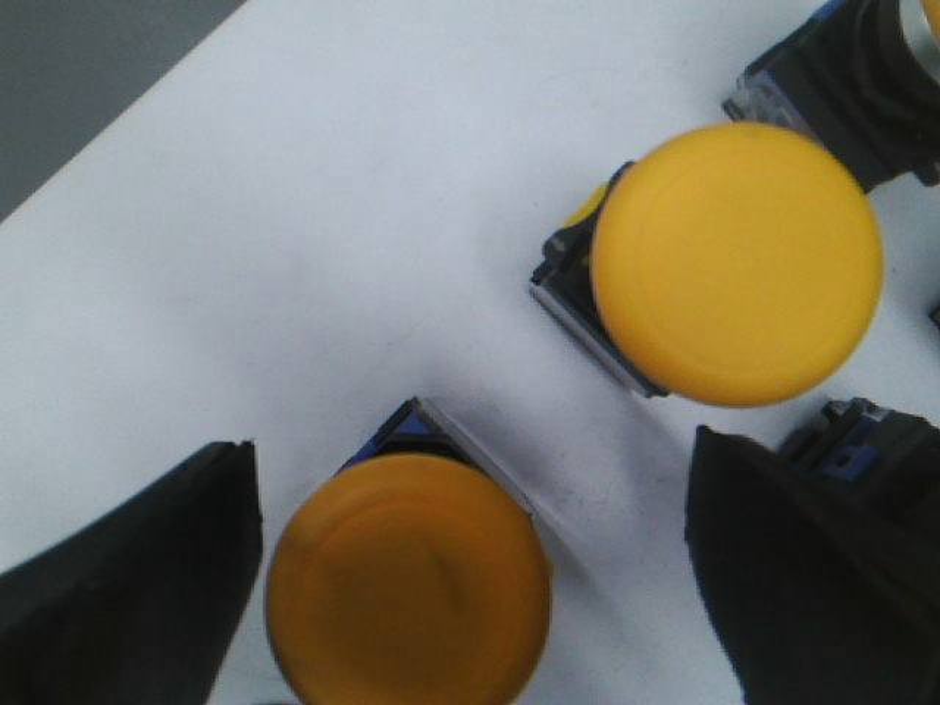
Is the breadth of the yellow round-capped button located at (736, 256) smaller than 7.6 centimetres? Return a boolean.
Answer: True
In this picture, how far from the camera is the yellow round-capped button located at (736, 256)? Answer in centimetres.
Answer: I'd estimate 9.5 centimetres.
